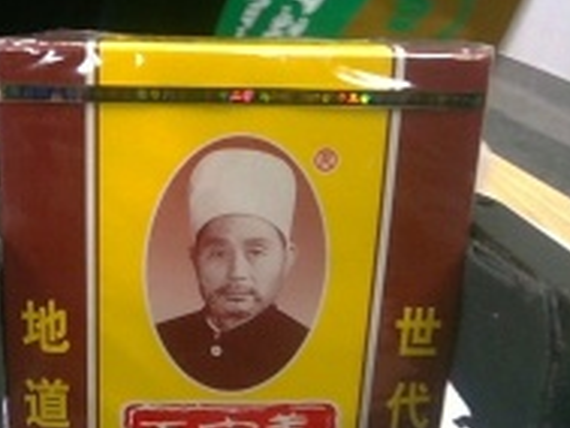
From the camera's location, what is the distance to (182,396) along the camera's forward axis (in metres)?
0.09

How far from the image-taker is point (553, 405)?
77 millimetres

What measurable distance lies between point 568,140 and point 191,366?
173.2 cm

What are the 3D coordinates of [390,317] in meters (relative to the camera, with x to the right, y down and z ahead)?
(0.013, 0.013, 0.089)

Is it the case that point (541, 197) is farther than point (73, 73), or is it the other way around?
point (541, 197)

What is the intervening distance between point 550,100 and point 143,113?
1.86 metres

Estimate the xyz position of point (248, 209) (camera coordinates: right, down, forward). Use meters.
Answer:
(-0.005, -0.001, 0.082)

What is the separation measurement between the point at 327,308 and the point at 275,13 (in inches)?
6.93

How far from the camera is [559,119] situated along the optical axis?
5.743 ft

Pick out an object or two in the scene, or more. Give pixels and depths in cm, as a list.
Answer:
- glossy yellow-and-maroon box [233, 296]: 8.5 cm

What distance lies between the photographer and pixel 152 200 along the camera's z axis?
80 millimetres

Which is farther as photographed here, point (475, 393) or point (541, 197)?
point (541, 197)

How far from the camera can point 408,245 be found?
87 millimetres

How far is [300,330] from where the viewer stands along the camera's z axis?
0.09 meters

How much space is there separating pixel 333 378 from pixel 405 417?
1.2 centimetres

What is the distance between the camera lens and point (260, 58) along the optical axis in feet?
0.26

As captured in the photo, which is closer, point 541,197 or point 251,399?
point 251,399

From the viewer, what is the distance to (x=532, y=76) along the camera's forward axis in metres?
1.81
